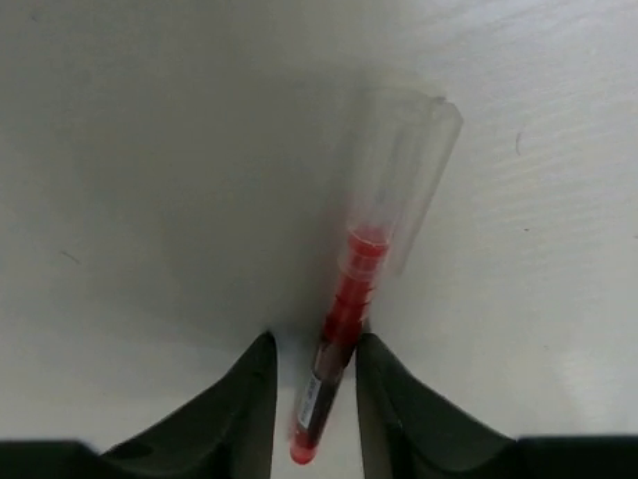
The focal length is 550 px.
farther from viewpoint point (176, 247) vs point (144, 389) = point (144, 389)
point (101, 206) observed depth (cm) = 11
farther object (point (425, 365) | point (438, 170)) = point (425, 365)
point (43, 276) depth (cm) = 12
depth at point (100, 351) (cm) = 15
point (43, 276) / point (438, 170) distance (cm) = 9
